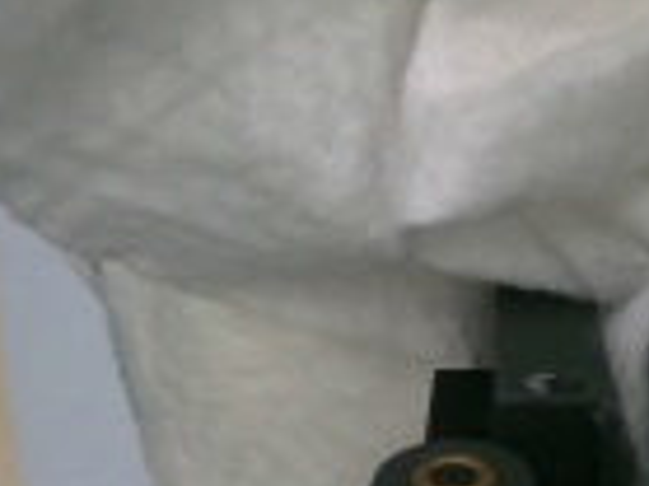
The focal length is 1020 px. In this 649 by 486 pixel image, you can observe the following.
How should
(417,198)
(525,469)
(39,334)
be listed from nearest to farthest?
(525,469)
(417,198)
(39,334)

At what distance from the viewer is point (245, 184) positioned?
0.096 m

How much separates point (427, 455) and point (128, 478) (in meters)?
0.246

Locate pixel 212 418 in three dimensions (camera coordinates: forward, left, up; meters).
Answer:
(0.118, 0.012, -0.020)

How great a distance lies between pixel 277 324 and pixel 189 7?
3.6cm

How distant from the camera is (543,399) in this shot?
0.076 meters

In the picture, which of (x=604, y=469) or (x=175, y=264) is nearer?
(x=604, y=469)

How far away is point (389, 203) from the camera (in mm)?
94

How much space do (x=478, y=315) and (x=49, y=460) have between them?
23.2 centimetres

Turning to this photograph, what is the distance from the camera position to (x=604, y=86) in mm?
84

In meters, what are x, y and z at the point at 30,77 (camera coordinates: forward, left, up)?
(0.093, 0.025, 0.014)

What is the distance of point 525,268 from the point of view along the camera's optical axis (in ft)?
0.310

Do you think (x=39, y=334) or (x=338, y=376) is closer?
(x=338, y=376)

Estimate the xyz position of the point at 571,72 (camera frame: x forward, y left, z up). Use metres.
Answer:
(0.084, -0.021, 0.015)

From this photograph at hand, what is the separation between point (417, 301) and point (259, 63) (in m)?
0.030

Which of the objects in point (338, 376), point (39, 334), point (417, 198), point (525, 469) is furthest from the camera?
point (39, 334)

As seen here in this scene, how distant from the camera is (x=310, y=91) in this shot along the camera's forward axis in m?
0.094

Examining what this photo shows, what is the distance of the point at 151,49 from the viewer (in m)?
0.093

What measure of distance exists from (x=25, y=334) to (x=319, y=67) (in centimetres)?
25.2

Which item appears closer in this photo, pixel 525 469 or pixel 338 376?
pixel 525 469

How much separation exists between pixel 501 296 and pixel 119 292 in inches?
1.96

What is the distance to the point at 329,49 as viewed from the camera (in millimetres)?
94

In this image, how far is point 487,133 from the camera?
0.289 ft
